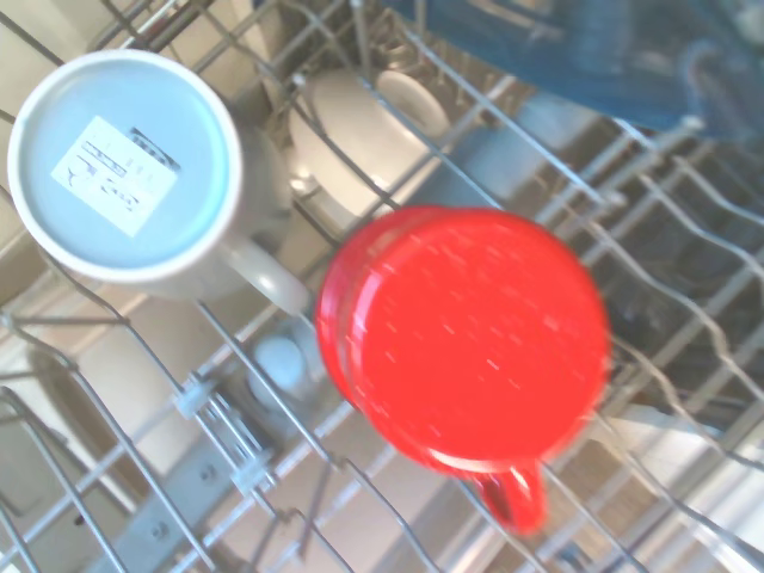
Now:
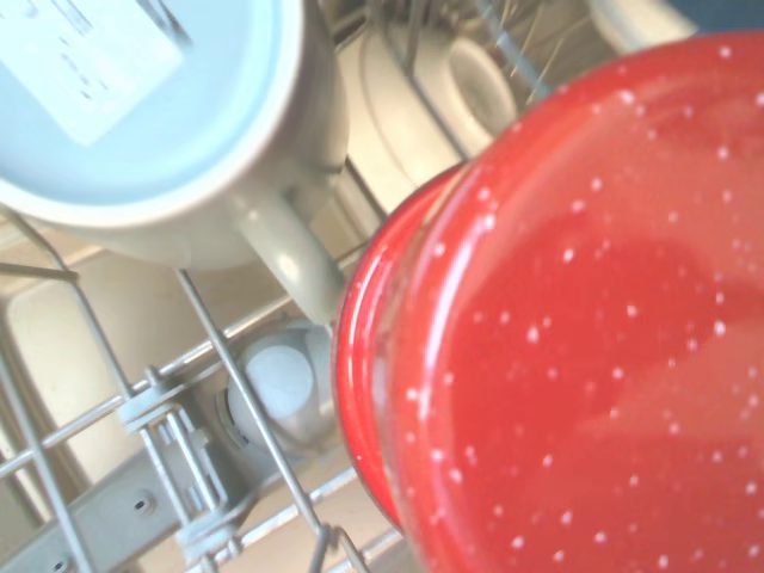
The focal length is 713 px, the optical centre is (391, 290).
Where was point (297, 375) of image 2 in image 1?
[291, 355]
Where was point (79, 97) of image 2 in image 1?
[124, 210]
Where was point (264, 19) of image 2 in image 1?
[218, 146]
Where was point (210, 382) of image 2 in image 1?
[235, 376]
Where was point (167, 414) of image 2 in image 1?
[210, 401]
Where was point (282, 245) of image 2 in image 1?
[260, 270]
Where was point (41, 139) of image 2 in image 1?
[108, 237]
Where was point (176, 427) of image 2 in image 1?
[218, 409]
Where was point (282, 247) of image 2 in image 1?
[260, 272]
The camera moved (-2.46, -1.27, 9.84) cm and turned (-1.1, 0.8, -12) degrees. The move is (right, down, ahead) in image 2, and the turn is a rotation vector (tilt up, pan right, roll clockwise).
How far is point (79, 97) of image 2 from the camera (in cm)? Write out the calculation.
Match in image 1: (124, 210)
Lens distortion: small
Without the rotation = (124, 210) rotated by (1.1, -0.8, 12) degrees = (136, 140)
Shift in x = 136 − 79 = 57 px
Pixels from centre = 136 − 391 = -255 px
Depth = (focal length × move right − pixels from centre × move ahead) / shift = (713 × (-2.46) − (-255) × 9.84) / 57 = (-1753.98 − (-2509.2)) / 57 = 755.22 / 57 = 13.2 cm
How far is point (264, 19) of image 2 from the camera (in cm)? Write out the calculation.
Match in image 1: (218, 146)
Lens distortion: small
Without the rotation = (218, 146) rotated by (1.1, -0.8, 12) degrees = (242, 97)
Shift in y = 97 − 19 = 78 px
Pixels from centre = 97 − 290 = -193 px
Depth = (focal length × move down − pixels from centre × move ahead) / shift = (713 × (-1.27) − (-193) × 9.84) / 78 = (-905.51 − (-1899.12)) / 78 = 993.61 / 78 = 12.7 cm
